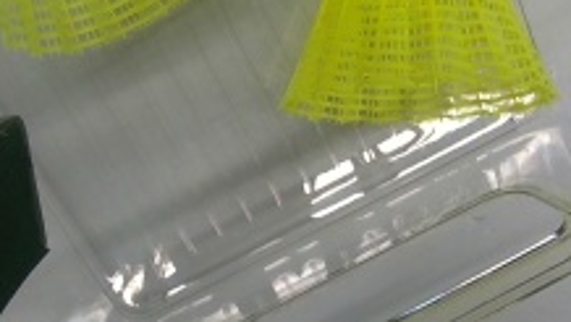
Is the box floor @ x=174, y=145 more than 240 millimetres from where the picture was taken?
No
Checking: how far is pixel x=24, y=213 from my camera right now? Answer in a sentence.
Looking through the camera, pixel x=24, y=213 is about 87 millimetres away.
Which of these is closer to the viewer: pixel x=106, y=19 or pixel x=208, y=263? Answer in a sentence.
Checking pixel x=106, y=19 against pixel x=208, y=263, the one with less depth is pixel x=106, y=19.
Give me the depth of pixel x=51, y=45. Answer in a sentence.
Pixel x=51, y=45 has a depth from the camera of 152 millimetres.
In this picture, how far from the camera is pixel x=43, y=315? Answer in a sentence.
The photo places pixel x=43, y=315 at a depth of 178 millimetres.
Where along the depth axis is pixel x=451, y=215, counting from the camera? Answer in a sentence.
The camera is separated from pixel x=451, y=215 by 188 millimetres.
